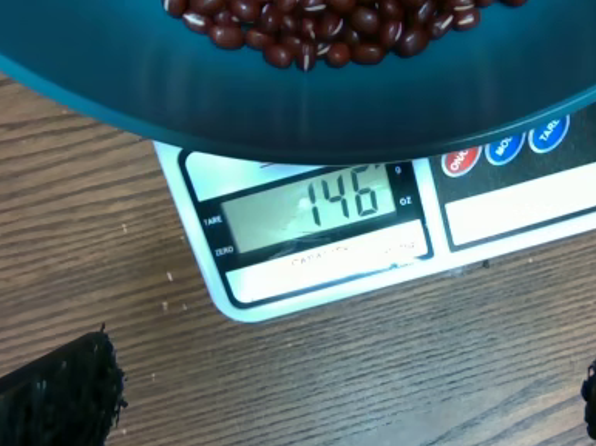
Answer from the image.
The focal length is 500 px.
For alignment with the scale near [541, 201], what lateral step should the arm take? Answer in millimeters. No need to be exact. Use a full sentence. -> The TCP must translate sideways to align with the scale near [541, 201], by 58 mm right.
Robot, how far forward along the approach axis is the scale near [541, 201] from your fingertips? Answer in millimeters. No need to be exact. Use a full sentence. -> The remaining forward travel before the fingers are even with the scale near [541, 201] is 75 mm.
